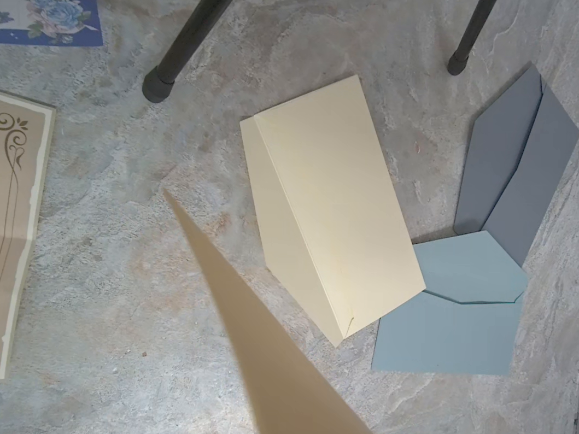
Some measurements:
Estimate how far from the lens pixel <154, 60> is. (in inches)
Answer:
Roughly 12.4 in.
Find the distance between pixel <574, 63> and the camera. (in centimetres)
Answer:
Roughly 47.2 cm.
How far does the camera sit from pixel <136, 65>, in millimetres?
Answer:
Roughly 310 mm.
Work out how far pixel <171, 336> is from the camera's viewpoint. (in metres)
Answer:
Roughly 0.316 m.
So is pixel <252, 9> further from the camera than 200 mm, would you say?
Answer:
Yes.
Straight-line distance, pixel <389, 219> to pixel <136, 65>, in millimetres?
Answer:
Roughly 255 mm.
